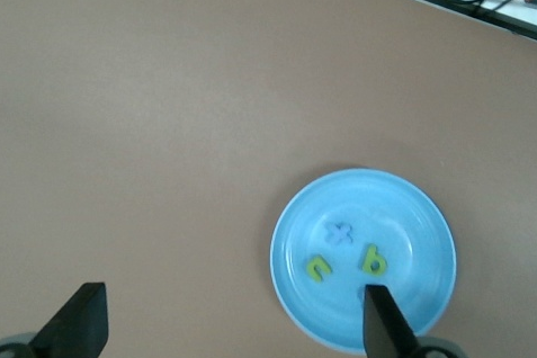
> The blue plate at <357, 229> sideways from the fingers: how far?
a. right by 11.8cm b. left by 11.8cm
a. right by 11.8cm
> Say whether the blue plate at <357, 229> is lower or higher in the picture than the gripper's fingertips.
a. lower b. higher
b. higher
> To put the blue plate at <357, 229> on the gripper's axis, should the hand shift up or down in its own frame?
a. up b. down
b. down
